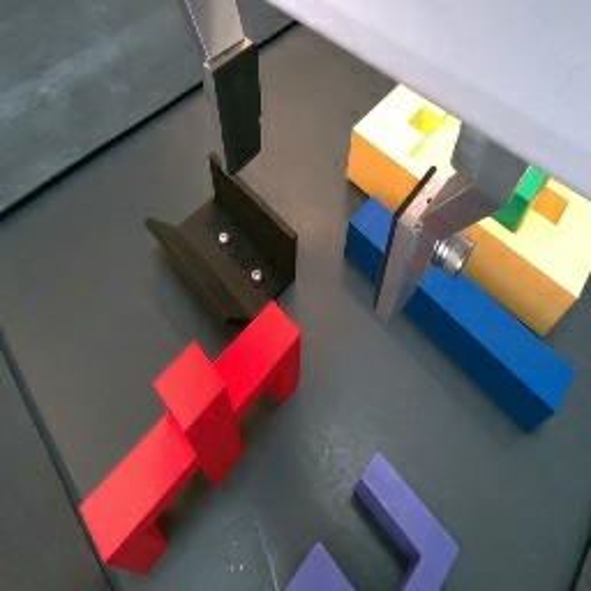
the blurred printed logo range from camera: Not in view
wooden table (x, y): No wooden table visible
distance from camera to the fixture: 37 cm
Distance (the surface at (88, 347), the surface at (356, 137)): 30 cm
